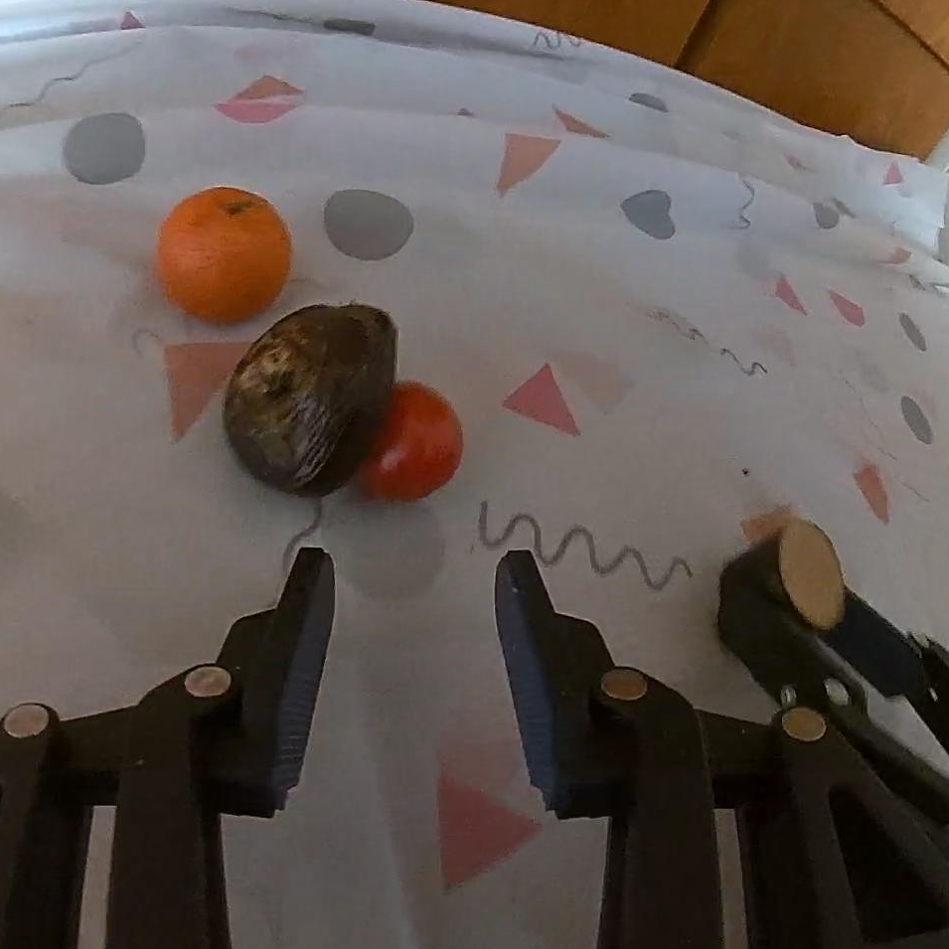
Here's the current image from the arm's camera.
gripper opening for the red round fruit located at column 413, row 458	21 mm
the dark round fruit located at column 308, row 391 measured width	36 mm
